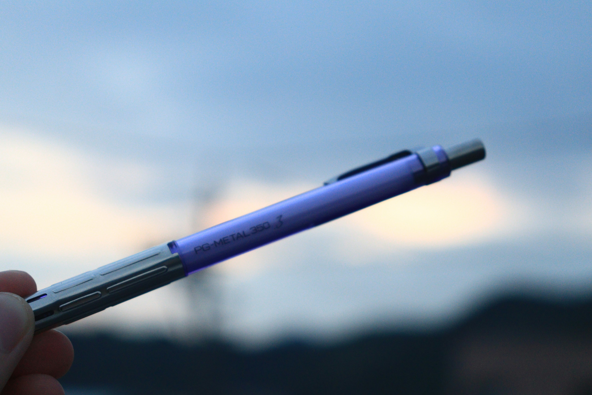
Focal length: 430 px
> What's the depth to the pen clip?
a. 3.4 cm
b. 5.0 cm
c. 11.3 cm
d. 7.6 cm
c. 11.3 cm
> What distance is there between the mechanical pencil at [246, 231] and the pen clip at [370, 166]?
a. 3.8 cm
b. 36.3 cm
c. 8.1 cm
d. 17.1 cm
a. 3.8 cm
> Tell me the width of the knurled grip in the real world.
0.9 cm
> Using depth, how far is the black plastic end cap at [465, 153] from the knurled grip at [104, 287]?
a. 4.1 cm
b. 9.0 cm
c. 19.4 cm
b. 9.0 cm
